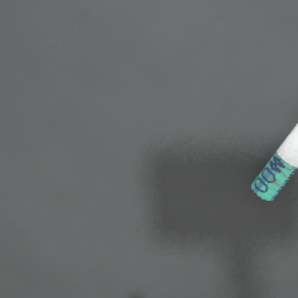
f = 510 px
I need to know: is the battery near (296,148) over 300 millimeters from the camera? no
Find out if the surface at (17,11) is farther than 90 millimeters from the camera yes
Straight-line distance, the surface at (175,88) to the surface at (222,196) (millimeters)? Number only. 50
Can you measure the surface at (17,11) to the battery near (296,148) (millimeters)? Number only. 116
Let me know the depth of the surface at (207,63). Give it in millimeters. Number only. 196
